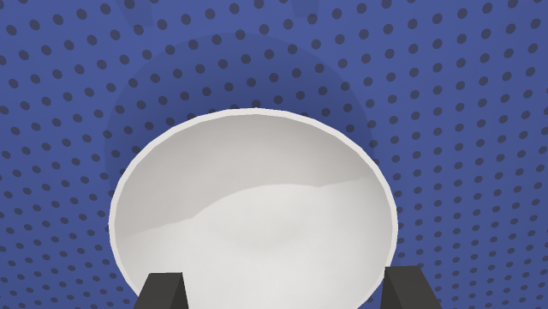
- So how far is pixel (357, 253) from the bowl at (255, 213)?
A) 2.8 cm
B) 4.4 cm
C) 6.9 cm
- C) 6.9 cm
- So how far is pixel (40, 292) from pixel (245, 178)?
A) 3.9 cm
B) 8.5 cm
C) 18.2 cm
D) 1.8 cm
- C) 18.2 cm
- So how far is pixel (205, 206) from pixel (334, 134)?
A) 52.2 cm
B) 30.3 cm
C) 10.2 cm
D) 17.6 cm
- C) 10.2 cm
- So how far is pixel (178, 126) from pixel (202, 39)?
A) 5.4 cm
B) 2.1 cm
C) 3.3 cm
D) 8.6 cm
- A) 5.4 cm
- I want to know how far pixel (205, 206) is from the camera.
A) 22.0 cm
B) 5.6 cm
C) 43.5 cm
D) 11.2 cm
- A) 22.0 cm
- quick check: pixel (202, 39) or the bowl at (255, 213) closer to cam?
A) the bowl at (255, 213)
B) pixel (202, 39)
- B) pixel (202, 39)
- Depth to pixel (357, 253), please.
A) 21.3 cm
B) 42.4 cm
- A) 21.3 cm
